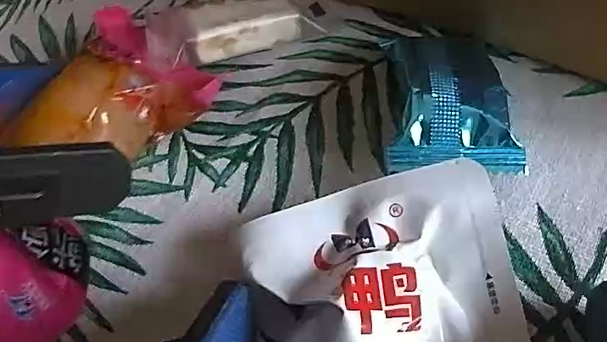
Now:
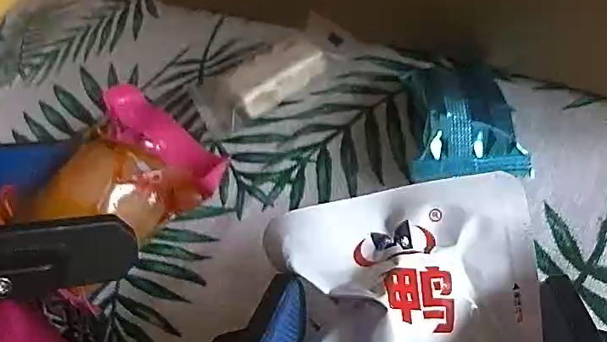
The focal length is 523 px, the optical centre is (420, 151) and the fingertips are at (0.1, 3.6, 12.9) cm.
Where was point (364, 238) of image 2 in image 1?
[324, 241]
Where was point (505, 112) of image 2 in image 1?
[500, 96]
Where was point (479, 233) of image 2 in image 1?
[444, 224]
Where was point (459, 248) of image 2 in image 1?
[424, 241]
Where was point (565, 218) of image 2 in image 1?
[561, 226]
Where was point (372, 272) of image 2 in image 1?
[332, 275]
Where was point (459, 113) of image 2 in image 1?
[445, 94]
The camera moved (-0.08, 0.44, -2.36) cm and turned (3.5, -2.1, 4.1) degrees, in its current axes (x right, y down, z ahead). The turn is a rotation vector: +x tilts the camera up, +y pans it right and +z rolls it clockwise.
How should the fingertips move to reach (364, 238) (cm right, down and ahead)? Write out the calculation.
Same point in image 1: (324, 241)
Lens distortion: small
With the camera's turn undone = (324, 241) rotated by (-3.5, 2.1, -4.1) degrees = (350, 280)
Parallax in y = 280 − 238 = 42 px
Pixels from centre = 280 − 151 = 129 px
Depth = (focal length × move down − pixels from centre × move ahead) / parallax = (523 × 0.44 − 129 × (-2.36)) / 42 = (230.12 − (-304.44)) / 42 = 534.56 / 42 = 12.7 cm
Right of the camera = (x − centre x) × depth / focal length = (364 − 420) × 12.7 / 523 = -1.4 cm
Down from the camera = (y − centre y) × depth / focal length = (238 − 151) × 12.7 / 523 = 2.1 cm
From the fingertips = (right, down, depth) − fingertips = (-1.4, 2.1, 12.7) − (0.1, 3.6, 12.9) = (-1.5, -1.5, -0.2) cm
Between the fingers? maybe
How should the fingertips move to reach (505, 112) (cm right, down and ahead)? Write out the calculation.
Same point in image 1: (500, 96)
Lens distortion: small
With the camera's turn undone = (500, 96) rotated by (-3.5, 2.1, -4.1) degrees = (516, 122)
Parallax in x = 516 − 505 = 11 px
Pixels from centre = 516 − 420 = 96 px
Depth = (focal length × move right − pixels from centre × move ahead) / parallax = (523 × (-0.08) − 96 × (-2.36)) / 11 = (-41.84 − (-226.56)) / 11 = 184.72 / 11 = 16.8 cm
Right of the camera = (x − centre x) × depth / focal length = (505 − 420) × 16.8 / 523 = 2.7 cm
Down from the camera = (y − centre y) × depth / focal length = (112 − 151) × 16.8 / 523 = -1.3 cm
From the fingertips = (right, down, depth) − fingertips = (2.7, -1.3, 16.8) − (0.1, 3.6, 12.9) = (2.6, -4.9, 3.9) cm
Between the fingers? no
